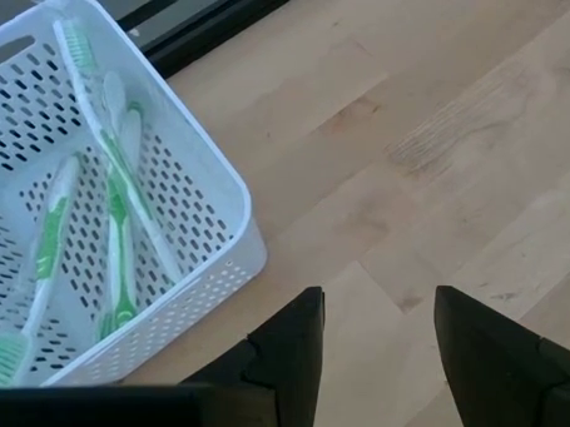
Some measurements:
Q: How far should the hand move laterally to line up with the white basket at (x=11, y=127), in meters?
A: 0.225 m to the left, more or less.
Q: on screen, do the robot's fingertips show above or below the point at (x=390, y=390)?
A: In the image, the robot's fingertips are above the point at (x=390, y=390).
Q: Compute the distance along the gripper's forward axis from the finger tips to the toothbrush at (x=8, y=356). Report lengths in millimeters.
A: The toothbrush at (x=8, y=356): 46 mm.
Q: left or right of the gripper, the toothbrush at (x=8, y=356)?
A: I'd say left.
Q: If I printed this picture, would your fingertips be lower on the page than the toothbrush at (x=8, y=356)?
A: No.
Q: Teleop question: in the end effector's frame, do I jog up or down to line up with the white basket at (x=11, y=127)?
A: It's up in the gripper's frame.
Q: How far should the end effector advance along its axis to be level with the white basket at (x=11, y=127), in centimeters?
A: Close to 17.2 cm.
